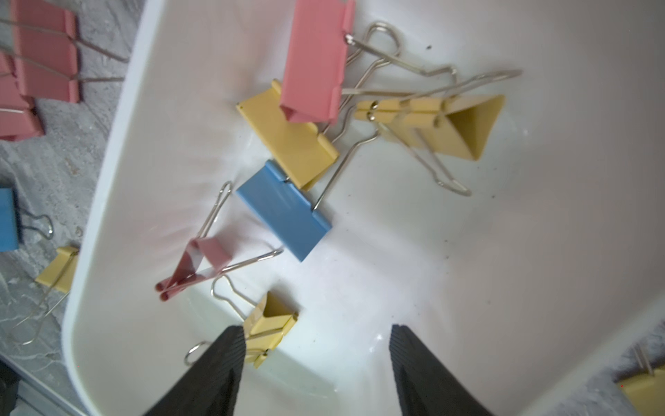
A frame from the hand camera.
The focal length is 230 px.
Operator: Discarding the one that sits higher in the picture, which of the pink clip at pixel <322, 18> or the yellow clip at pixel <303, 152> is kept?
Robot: the yellow clip
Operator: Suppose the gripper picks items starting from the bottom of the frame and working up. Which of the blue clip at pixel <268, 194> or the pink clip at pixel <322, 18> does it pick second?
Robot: the pink clip
